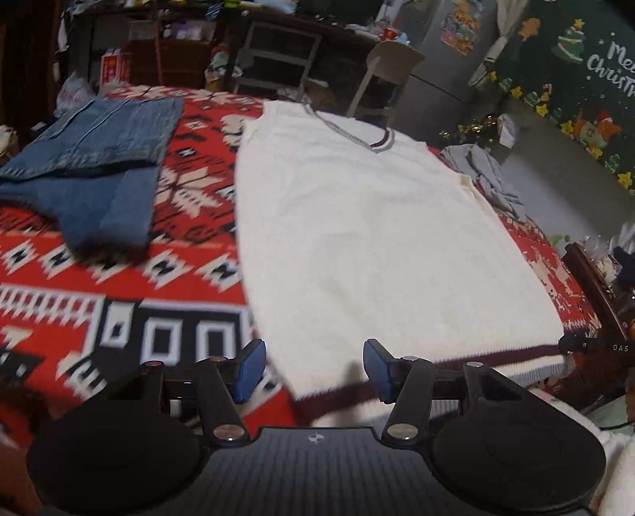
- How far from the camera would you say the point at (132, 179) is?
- I'd estimate 19.9cm.
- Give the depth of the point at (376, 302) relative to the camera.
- Approximately 21.9cm.
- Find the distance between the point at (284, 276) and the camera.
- Roughly 20.9cm.
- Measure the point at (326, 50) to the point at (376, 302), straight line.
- The distance is about 187.8cm.
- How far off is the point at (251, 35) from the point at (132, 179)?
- About 180.2cm apart.
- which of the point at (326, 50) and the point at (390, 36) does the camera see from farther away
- The point at (326, 50) is further.
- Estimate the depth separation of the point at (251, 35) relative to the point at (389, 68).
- That's about 37.5cm.
